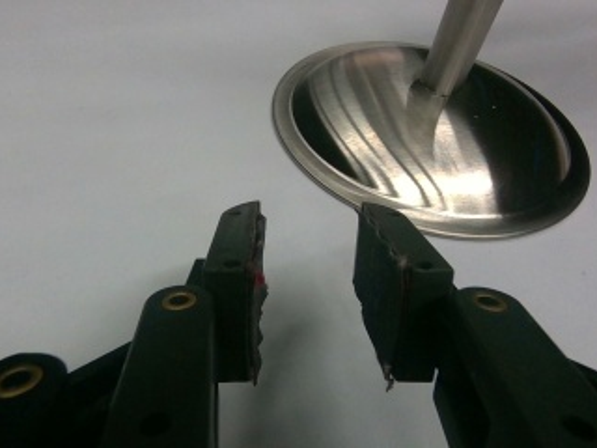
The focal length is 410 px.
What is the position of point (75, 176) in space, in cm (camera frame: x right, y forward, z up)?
(-8.8, 15.4, 1.9)

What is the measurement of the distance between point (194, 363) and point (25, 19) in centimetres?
26.9

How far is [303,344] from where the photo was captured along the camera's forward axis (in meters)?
0.121

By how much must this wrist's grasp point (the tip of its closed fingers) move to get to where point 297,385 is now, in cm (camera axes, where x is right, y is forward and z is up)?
(-0.3, 0.1, -4.3)

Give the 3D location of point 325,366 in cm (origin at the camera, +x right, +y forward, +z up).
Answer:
(0.8, 11.7, -4.1)

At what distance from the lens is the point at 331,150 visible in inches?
6.74

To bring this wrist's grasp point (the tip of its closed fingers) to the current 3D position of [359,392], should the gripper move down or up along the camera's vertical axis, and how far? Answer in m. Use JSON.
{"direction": "down", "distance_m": 0.045}

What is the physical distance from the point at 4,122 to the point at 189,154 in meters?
0.085

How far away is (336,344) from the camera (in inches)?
4.81

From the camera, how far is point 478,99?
0.660 feet

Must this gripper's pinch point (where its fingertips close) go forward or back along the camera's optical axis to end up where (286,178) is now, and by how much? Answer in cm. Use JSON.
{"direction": "forward", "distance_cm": 5.3}

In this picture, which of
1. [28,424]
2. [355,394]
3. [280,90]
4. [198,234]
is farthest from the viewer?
[280,90]

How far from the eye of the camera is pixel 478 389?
0.059 metres

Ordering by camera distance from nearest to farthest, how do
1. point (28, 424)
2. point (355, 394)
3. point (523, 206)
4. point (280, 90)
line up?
point (28, 424) → point (355, 394) → point (523, 206) → point (280, 90)

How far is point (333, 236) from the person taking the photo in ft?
0.488

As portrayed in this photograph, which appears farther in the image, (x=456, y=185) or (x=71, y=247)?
(x=456, y=185)

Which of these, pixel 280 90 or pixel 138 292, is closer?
pixel 138 292

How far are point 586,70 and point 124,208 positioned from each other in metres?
0.275

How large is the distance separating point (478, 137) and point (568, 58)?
0.436 ft

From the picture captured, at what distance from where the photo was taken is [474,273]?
0.476 ft

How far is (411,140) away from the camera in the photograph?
17.8 cm

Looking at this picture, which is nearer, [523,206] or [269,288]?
[269,288]

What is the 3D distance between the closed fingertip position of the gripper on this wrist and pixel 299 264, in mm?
30

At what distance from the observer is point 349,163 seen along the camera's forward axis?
0.167 meters

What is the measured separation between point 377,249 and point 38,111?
0.172 m

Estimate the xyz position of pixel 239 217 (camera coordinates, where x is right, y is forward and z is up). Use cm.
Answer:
(-1.4, 9.3, 0.1)

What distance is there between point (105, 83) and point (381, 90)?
5.39 inches
